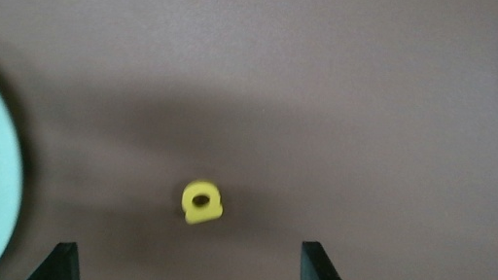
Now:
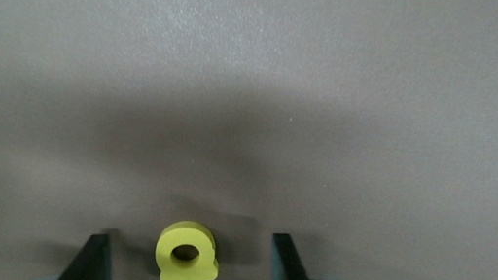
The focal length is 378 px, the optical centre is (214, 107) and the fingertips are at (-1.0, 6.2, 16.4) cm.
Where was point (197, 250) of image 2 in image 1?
[208, 198]
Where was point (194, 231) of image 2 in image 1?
[207, 185]
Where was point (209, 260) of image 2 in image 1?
[217, 203]
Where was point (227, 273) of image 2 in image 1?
[228, 213]
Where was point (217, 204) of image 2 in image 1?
[221, 169]
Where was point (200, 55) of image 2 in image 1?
[214, 61]
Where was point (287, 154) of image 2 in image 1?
[262, 136]
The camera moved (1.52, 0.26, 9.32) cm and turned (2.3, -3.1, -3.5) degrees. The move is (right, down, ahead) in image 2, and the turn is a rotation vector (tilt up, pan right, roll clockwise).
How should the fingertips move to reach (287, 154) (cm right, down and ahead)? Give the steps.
Same point in image 1: (262, 136)
Lens distortion: small
Without the rotation = (262, 136) rotated by (-2.3, 3.1, 3.5) degrees = (281, 155)
Shift in x = 281 - 287 = -6 px, too small to triangulate
Estimated depth: about 15.7 cm
Right of the camera = (x - centre x) * depth / focal length = (287 - 214) * 15.7 / 378 = 3.0 cm
Down from the camera = (y - centre y) * depth / focal length = (154 - 107) * 15.7 / 378 = 2.0 cm
Offset = (right, down, depth) - fingertips = (3.0, 2.0, 15.7) - (-1.0, 6.2, 16.4) = (4.0, -4.2, -0.7) cm
Between the fingers? no
